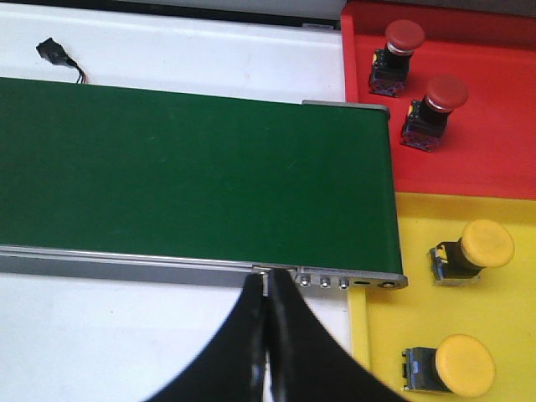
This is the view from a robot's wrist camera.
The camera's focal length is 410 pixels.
Question: Scanning this image left to right, as in English, would you reach the red tray at pixel [502, 160] after or before the centre?
Answer: After.

Question: Suppose the photo fades out column by column, beginning on the left. Is the red tray at pixel [502, 160] gone before the middle of the picture?
Answer: No.

